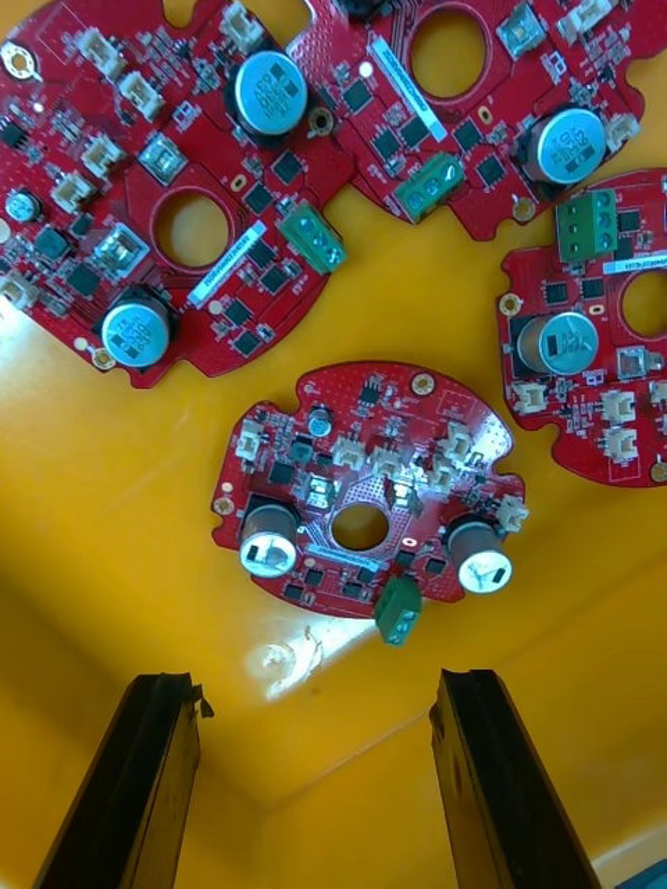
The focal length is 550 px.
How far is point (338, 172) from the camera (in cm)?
14.1
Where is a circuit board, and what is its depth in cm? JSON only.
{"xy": [612, 414], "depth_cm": 15.4}
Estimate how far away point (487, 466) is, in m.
0.16
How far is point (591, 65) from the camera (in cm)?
13.2
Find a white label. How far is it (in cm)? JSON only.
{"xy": [399, 78], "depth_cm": 13.5}
